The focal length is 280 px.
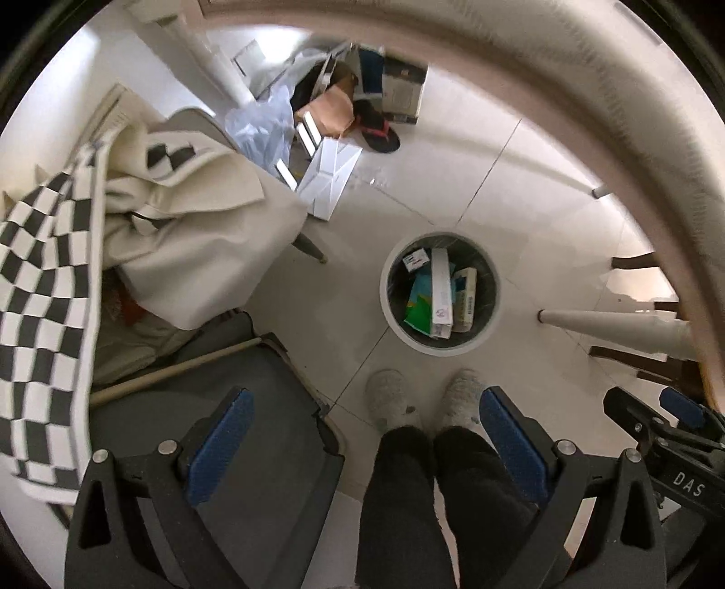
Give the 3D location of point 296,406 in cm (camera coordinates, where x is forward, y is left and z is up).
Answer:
(67.7, 17.7, -25.7)

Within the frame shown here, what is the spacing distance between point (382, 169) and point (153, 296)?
0.71 metres

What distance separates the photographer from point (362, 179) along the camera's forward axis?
77.9cm

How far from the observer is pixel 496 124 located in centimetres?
74.8

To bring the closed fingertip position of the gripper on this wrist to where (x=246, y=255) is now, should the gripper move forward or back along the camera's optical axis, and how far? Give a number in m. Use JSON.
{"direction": "forward", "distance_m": 0.218}

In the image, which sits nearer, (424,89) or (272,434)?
(272,434)

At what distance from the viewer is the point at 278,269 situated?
2.615ft

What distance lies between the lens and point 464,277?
58.1cm

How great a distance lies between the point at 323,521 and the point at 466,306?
21.35 inches

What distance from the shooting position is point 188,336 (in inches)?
15.99

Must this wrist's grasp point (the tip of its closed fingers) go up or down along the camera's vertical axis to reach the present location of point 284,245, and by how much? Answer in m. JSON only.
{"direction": "up", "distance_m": 0.124}

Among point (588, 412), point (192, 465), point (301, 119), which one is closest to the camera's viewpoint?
point (192, 465)

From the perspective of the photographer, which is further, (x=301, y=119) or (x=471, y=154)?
(x=471, y=154)

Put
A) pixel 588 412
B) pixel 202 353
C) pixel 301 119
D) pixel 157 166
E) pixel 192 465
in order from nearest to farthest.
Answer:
pixel 192 465 < pixel 157 166 < pixel 202 353 < pixel 301 119 < pixel 588 412

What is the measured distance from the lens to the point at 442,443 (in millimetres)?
622

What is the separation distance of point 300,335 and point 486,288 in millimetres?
526

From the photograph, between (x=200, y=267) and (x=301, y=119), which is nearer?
(x=200, y=267)

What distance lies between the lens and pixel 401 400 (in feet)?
2.35

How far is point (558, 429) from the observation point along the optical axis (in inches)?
29.68

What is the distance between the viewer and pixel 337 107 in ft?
2.20

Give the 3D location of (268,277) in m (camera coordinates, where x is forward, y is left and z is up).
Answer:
(0.799, 0.288, 0.092)

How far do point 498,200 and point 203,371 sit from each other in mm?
913

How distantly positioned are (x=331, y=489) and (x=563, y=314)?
2.444ft

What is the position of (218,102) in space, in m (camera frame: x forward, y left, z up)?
(0.505, 0.383, 0.538)

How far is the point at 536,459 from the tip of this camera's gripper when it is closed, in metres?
0.09

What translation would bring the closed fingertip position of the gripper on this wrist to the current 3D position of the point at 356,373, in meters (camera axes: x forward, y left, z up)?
(0.660, 0.022, -0.156)

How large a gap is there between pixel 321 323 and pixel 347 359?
0.13m
